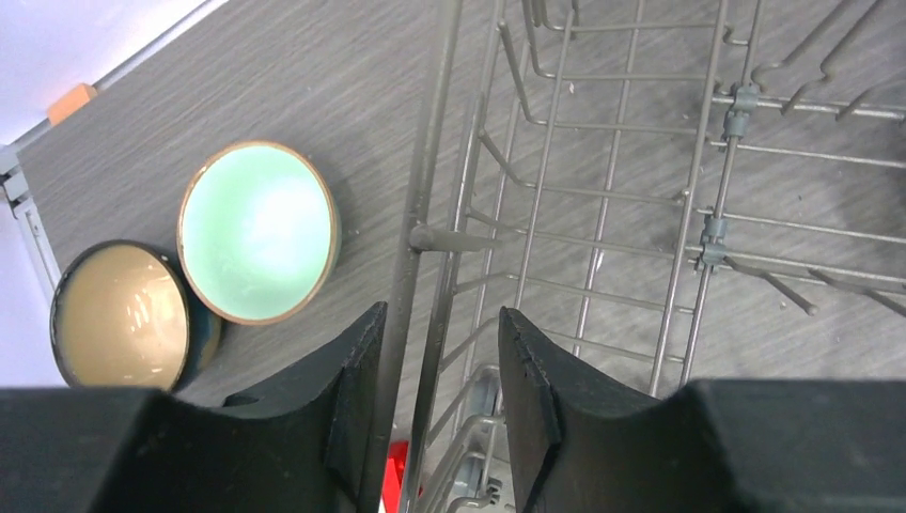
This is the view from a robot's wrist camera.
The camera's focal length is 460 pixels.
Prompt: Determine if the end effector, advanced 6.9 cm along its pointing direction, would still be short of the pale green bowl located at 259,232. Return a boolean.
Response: true

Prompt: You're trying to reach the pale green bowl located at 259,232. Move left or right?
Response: left

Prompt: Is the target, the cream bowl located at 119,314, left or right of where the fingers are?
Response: left

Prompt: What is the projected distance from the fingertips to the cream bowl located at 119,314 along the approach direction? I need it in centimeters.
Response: 10.8 cm

